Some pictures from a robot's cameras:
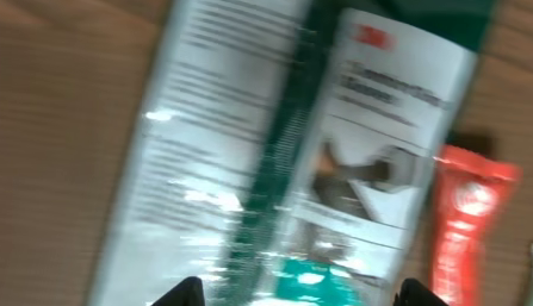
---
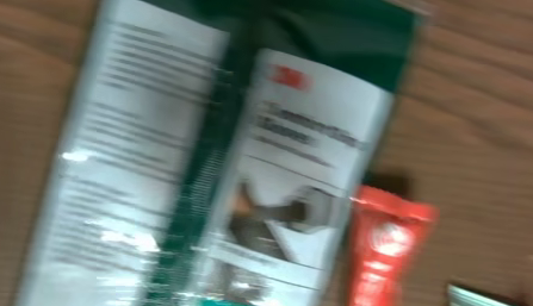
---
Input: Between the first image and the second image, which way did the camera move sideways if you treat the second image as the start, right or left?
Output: Left.
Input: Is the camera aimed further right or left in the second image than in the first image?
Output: Right.
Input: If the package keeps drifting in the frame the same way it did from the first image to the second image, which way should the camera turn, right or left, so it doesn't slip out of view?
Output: Left.
